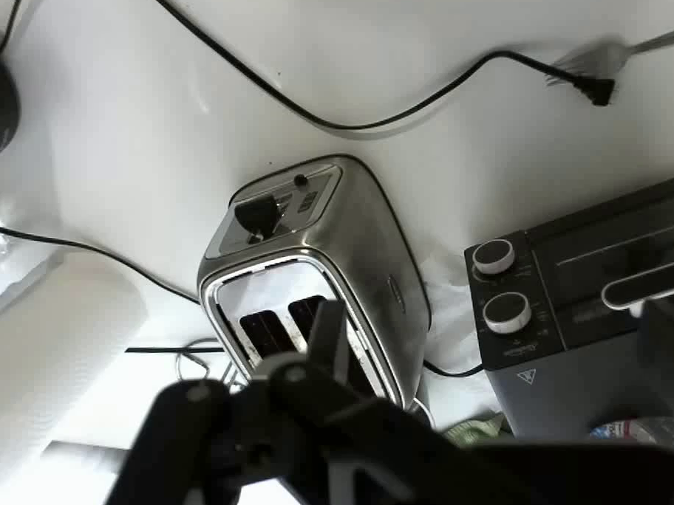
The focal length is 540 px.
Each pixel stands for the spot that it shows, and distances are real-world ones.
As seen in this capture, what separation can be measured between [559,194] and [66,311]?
0.568m

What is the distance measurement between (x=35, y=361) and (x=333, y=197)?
1.161ft

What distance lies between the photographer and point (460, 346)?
687 mm

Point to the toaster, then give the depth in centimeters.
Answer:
(338,257), 45.9 centimeters

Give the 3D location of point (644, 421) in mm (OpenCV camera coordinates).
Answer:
(267, 147, 446)

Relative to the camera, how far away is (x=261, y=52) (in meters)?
0.558

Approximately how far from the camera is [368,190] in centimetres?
57.1

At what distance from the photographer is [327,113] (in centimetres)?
57.5

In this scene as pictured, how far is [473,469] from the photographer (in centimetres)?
7.6

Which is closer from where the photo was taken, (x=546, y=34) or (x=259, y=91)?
(x=546, y=34)

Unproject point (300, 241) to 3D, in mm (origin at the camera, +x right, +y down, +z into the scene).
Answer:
(-29, -9, 453)

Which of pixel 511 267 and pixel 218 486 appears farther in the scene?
pixel 511 267

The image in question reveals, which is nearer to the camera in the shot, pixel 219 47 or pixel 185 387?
pixel 185 387

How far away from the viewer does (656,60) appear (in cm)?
49.3

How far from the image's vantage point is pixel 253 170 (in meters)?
0.622

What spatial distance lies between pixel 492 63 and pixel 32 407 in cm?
56.1

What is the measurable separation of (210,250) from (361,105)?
21.4cm

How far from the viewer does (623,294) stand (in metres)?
0.407
